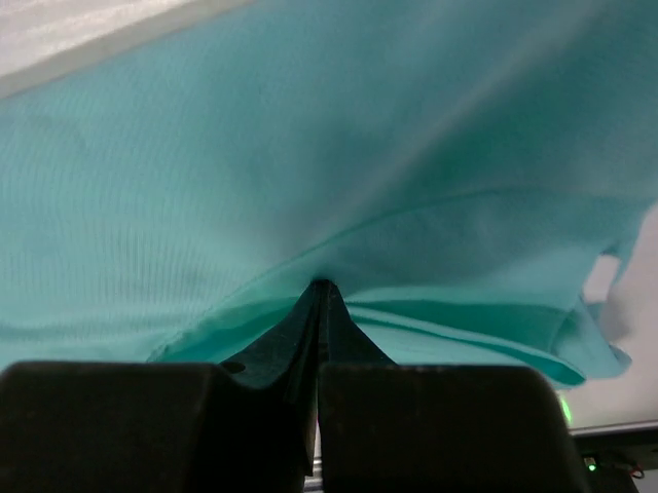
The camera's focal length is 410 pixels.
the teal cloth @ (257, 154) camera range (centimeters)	11.3
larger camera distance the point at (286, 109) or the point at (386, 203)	point at (386, 203)
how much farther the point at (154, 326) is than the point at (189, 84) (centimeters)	5.1
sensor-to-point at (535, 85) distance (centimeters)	10.7
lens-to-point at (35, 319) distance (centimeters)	14.0
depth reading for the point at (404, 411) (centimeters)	3.2
